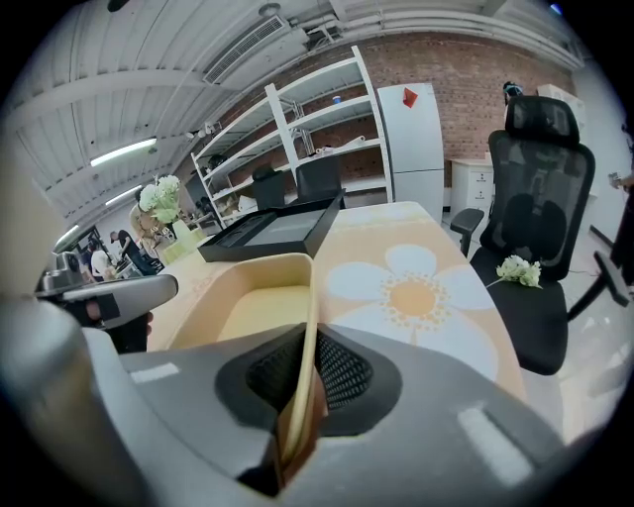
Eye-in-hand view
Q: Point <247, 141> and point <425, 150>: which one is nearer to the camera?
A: point <425, 150>
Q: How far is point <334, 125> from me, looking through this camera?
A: 160.4 centimeters
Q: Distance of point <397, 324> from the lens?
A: 10.3 centimeters
